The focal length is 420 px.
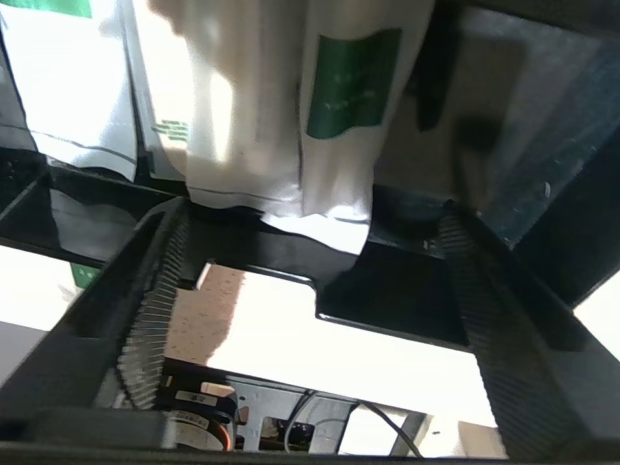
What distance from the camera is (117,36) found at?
12.2 centimetres

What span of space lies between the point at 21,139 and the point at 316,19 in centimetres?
11.8

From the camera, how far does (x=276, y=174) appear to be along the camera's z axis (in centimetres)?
14.6

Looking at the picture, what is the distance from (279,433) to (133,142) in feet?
1.224

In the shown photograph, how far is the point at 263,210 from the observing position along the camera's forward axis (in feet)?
0.539

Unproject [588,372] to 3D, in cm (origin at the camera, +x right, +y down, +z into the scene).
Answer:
(4.9, 2.4, 7.6)

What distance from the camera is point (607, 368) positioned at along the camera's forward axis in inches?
3.06

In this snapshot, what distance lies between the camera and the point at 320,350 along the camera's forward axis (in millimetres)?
269

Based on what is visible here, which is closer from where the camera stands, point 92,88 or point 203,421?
point 92,88

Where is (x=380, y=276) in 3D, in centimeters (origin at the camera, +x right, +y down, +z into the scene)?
(2.8, 1.7, 16.8)

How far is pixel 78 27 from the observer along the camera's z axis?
0.121 metres

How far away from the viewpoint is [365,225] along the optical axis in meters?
0.158

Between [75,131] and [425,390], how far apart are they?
259 mm

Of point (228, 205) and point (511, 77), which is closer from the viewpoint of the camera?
point (511, 77)

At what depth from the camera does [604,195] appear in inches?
5.40

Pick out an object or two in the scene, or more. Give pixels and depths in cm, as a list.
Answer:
- drawer [383,303]: 15.9 cm

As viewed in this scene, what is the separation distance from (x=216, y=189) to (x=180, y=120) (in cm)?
2.9
